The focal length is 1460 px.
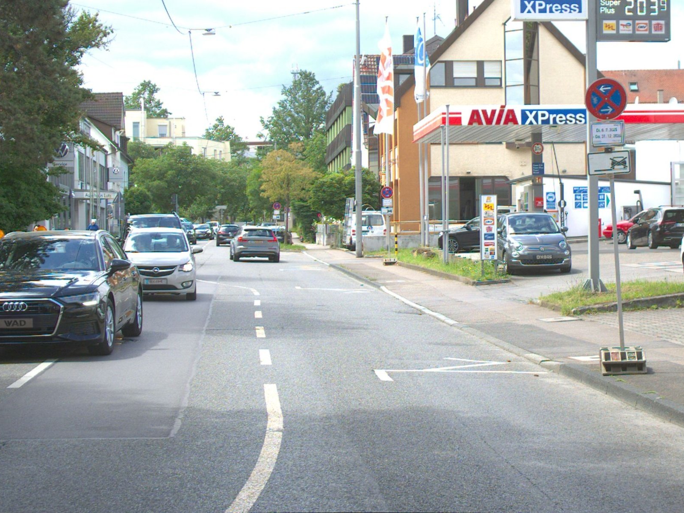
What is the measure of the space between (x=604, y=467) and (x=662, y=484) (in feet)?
2.24

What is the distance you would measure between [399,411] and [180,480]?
390 cm

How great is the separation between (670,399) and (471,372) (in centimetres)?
358

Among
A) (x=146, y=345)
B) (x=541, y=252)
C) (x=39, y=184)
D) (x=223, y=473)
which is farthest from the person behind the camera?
(x=39, y=184)

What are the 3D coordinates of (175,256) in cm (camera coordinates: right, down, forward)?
(-333, 0, 2931)

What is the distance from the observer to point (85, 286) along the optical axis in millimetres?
16679

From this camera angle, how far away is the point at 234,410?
39.2 feet

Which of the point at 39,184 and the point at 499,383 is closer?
the point at 499,383

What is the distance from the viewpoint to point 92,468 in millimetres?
9096

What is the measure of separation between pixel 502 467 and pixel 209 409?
11.0 feet

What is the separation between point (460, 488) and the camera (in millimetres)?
8511

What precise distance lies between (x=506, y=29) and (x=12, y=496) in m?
68.1

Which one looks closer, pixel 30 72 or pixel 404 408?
pixel 404 408

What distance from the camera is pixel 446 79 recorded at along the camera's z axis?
2944 inches

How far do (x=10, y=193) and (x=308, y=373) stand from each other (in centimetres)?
3868

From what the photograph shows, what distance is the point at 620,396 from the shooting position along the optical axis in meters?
13.6

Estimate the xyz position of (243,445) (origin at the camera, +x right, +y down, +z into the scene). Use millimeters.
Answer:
(-683, 1293, 10101)

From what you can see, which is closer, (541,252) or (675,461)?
(675,461)

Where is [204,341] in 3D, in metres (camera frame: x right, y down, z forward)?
(-1.77, 1.09, 18.94)

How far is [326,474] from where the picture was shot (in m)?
8.97

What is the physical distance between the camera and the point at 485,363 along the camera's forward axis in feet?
54.9

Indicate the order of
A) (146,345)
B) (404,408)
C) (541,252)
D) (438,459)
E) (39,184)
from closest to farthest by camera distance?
(438,459), (404,408), (146,345), (541,252), (39,184)

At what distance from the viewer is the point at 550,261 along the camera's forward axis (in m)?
35.5
